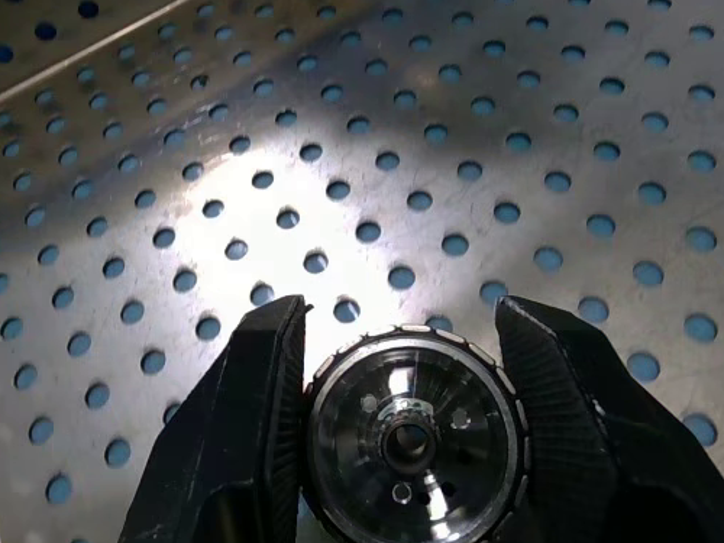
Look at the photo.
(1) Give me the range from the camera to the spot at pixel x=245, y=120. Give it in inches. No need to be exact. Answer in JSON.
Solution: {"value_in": 7}
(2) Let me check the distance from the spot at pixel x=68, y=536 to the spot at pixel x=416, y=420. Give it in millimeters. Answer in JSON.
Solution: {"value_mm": 86}
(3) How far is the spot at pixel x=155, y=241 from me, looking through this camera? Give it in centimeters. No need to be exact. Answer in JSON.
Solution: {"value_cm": 15}
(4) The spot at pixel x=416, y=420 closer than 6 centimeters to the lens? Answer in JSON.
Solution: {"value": false}
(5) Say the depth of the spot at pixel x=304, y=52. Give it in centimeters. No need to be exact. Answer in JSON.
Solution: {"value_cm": 18}
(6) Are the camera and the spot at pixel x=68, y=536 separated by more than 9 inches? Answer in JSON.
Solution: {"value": false}
